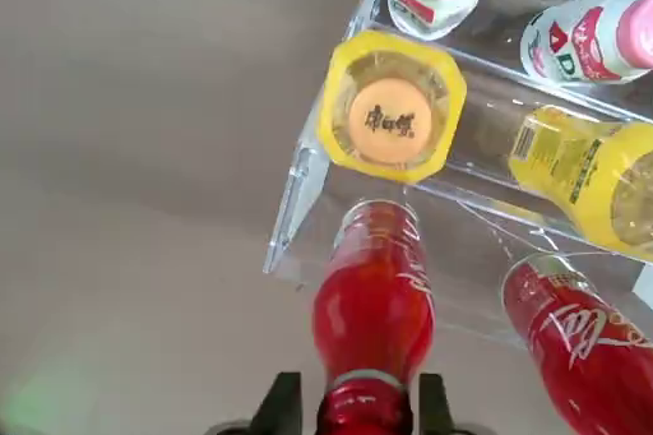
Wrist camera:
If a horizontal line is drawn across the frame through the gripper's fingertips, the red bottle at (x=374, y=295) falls above it.
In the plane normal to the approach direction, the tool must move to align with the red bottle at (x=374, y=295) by 3 mm right and 27 mm up.
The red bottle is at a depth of 179 mm.
